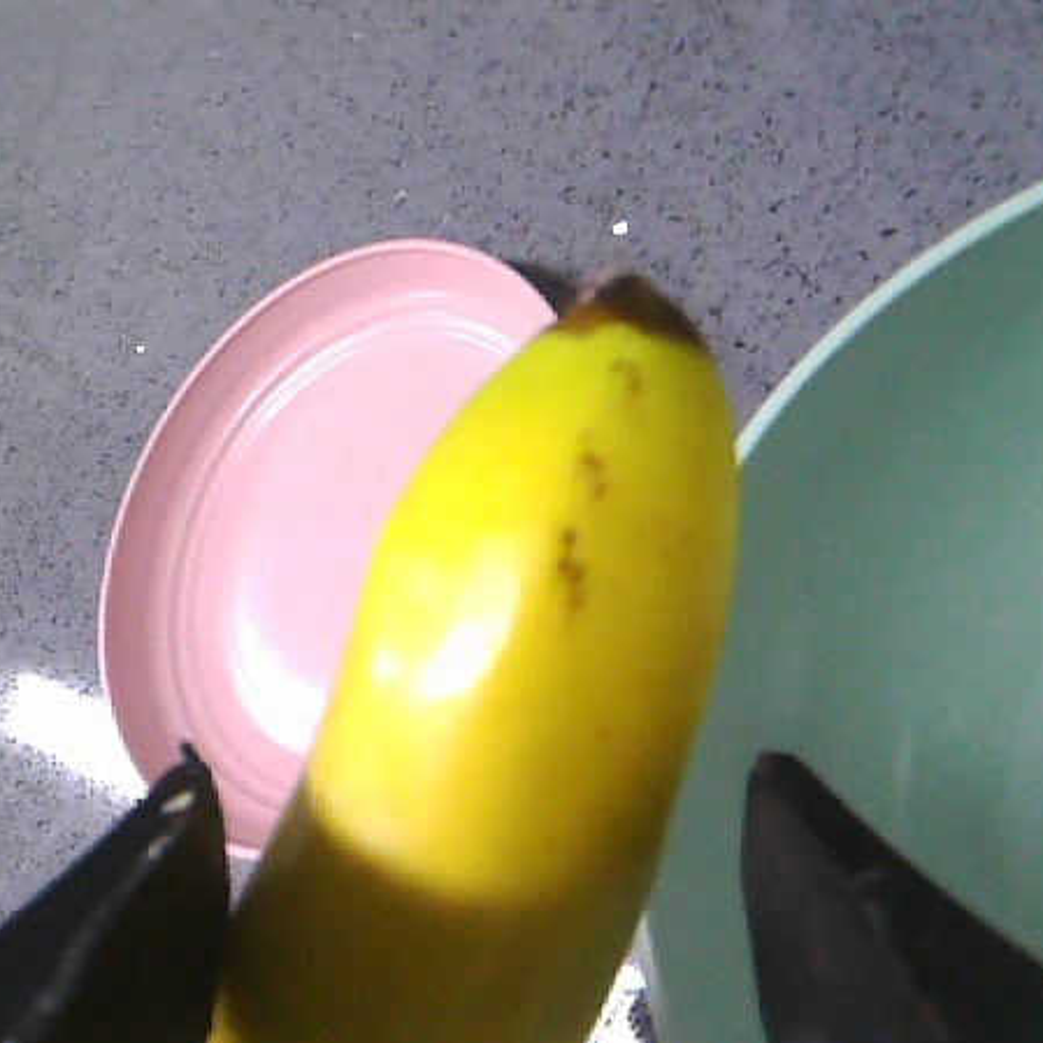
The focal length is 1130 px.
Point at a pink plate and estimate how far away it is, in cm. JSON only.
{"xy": [282, 454], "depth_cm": 40.8}
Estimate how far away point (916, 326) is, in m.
0.20
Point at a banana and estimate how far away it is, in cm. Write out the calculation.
Position in the image: (442, 904)
Edges: (341, 668), (673, 795)
Size in pixels = √((673 - 341)² + (795 - 668)²) = 355 px
Real size ≈ 3.2 cm
Distance from the camera = focal length · real size / size in pixels = 1130 · 3.2 / 355 = 10.2 cm
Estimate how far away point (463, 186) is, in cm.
40.8
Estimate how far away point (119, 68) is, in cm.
59.7
